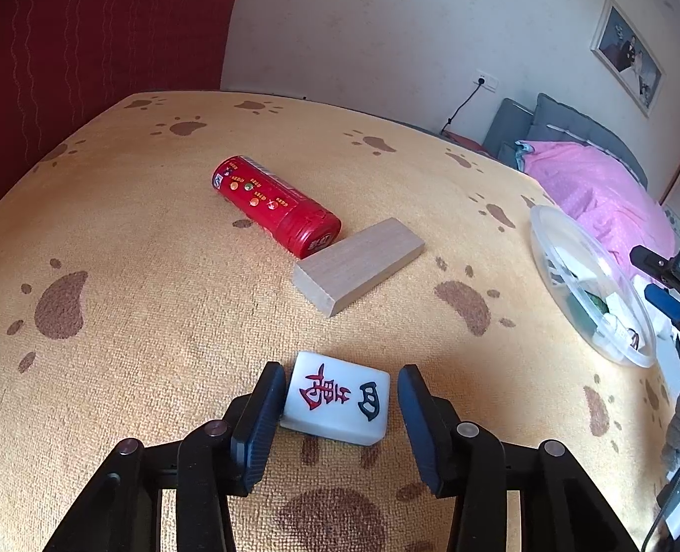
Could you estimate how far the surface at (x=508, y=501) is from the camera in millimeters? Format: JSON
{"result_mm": 102}

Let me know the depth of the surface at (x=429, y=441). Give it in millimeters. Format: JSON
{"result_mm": 73}

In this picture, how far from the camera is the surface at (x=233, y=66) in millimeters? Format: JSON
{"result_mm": 1200}

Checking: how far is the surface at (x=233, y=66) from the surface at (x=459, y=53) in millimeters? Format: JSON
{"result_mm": 1175}

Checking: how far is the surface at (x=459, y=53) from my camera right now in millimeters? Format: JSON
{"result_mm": 1238}

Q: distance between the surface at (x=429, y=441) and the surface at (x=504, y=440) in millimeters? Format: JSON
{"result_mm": 90}

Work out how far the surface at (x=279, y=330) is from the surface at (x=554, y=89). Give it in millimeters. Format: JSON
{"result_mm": 2220}

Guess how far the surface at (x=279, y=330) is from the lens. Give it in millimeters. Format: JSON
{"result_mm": 140}

